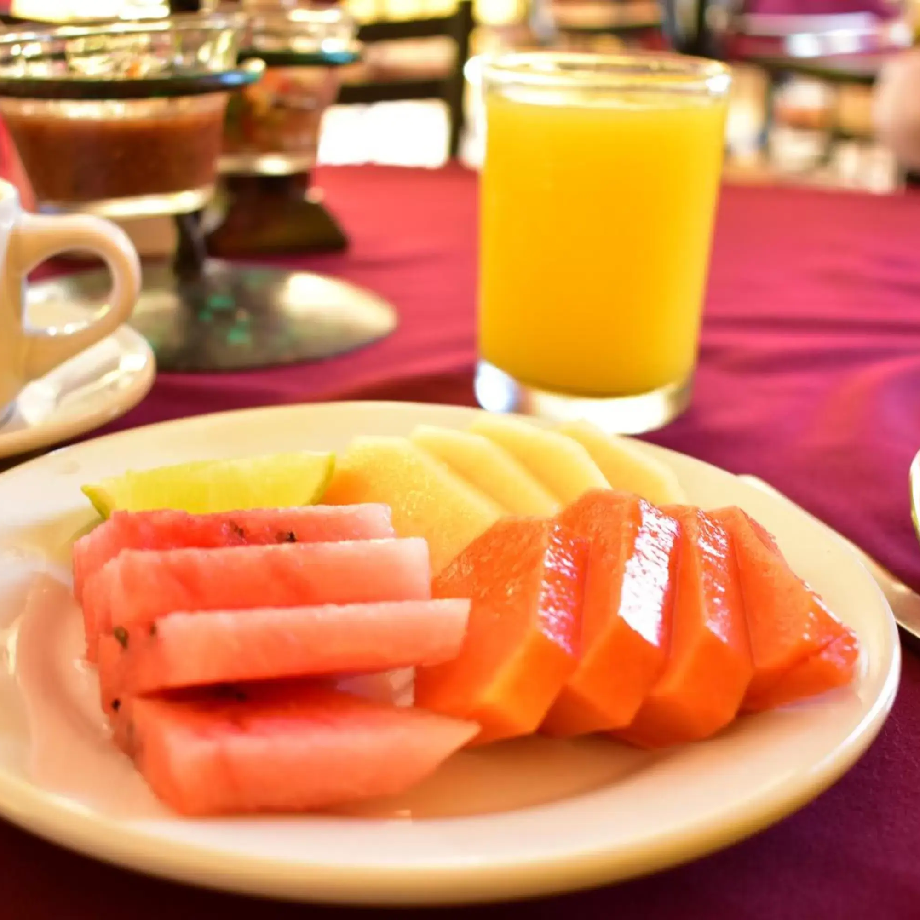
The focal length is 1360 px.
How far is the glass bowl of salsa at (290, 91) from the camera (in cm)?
52.3
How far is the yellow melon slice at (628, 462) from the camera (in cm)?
32.7
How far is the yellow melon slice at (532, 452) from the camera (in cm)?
32.9
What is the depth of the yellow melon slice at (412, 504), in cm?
31.4
